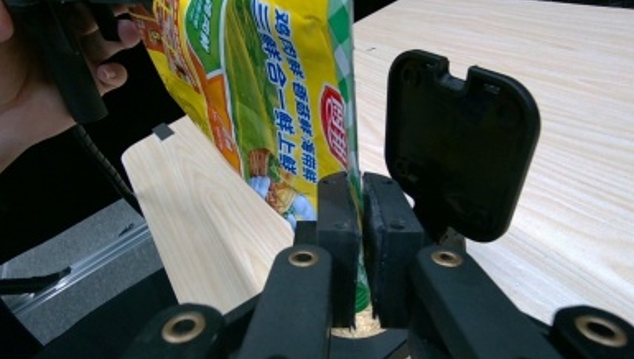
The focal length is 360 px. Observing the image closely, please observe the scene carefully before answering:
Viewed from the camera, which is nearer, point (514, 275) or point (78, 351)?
point (514, 275)

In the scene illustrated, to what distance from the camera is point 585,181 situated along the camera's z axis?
26.9 centimetres

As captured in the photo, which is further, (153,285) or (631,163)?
(153,285)

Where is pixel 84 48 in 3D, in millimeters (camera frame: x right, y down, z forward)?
(-165, -93, 256)

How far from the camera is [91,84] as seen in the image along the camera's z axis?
0.841 ft

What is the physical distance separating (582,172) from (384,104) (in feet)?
0.683

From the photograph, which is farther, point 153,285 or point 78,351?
point 153,285

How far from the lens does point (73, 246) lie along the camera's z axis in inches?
52.79

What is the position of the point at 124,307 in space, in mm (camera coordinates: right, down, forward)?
(-219, 145, 409)

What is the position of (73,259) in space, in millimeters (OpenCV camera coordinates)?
(-873, 287, 1291)

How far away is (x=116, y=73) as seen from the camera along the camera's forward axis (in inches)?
10.63

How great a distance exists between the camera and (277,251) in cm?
30.2

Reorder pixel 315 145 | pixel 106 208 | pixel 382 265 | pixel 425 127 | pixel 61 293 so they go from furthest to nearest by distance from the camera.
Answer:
pixel 106 208 → pixel 61 293 → pixel 425 127 → pixel 315 145 → pixel 382 265

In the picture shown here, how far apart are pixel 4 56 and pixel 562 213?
389 mm

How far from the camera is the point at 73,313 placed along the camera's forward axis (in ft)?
3.672

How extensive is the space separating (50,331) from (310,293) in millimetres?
1380

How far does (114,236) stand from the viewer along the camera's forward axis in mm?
1320

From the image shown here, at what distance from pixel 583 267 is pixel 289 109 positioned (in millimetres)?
219

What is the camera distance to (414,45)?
19.90 inches

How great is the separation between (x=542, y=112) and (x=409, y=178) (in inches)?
9.28

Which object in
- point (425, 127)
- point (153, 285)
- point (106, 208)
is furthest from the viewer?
point (106, 208)

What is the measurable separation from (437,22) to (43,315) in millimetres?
1379

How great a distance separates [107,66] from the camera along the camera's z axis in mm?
267
